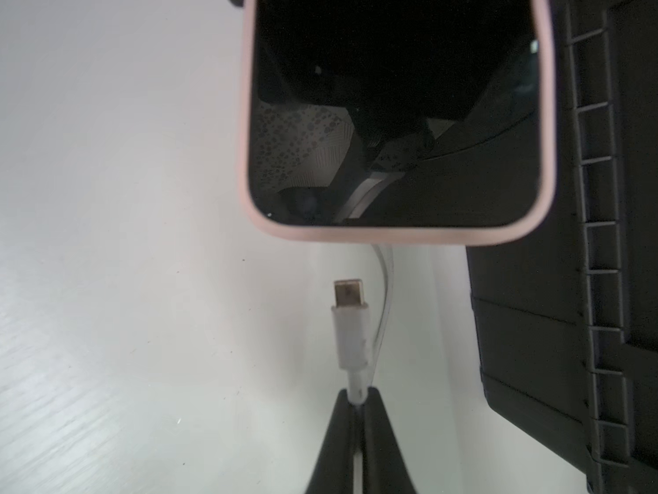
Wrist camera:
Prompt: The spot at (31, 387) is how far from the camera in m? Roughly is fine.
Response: 0.14 m

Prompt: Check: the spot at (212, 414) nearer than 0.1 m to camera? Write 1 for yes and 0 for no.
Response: 0

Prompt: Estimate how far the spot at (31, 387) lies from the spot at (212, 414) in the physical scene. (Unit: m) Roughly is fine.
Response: 0.08 m

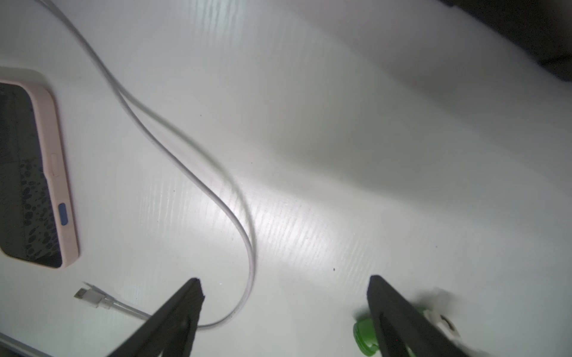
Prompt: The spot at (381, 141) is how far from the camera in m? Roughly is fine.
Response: 0.13 m

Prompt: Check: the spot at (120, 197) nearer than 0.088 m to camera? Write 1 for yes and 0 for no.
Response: 0

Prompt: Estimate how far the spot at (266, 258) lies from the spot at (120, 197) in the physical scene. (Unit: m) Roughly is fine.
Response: 0.13 m

